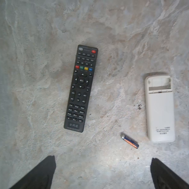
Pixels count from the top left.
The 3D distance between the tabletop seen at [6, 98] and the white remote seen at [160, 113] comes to 14.3 in.
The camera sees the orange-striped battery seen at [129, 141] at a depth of 8.8 in.
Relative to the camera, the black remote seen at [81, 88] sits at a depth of 9.2 in.
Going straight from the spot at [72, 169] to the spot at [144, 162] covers 6.8 in.
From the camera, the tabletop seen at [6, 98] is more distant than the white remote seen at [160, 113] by 2.9 in.
